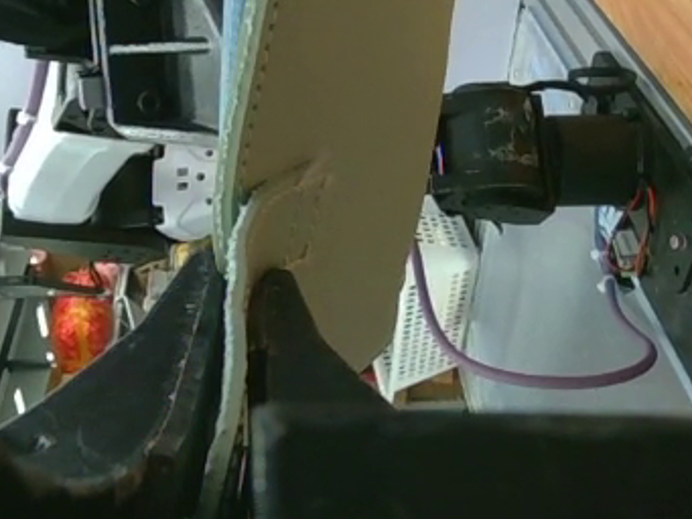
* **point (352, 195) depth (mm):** 148
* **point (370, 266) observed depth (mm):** 163
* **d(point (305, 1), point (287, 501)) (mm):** 96
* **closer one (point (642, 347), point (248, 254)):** point (248, 254)
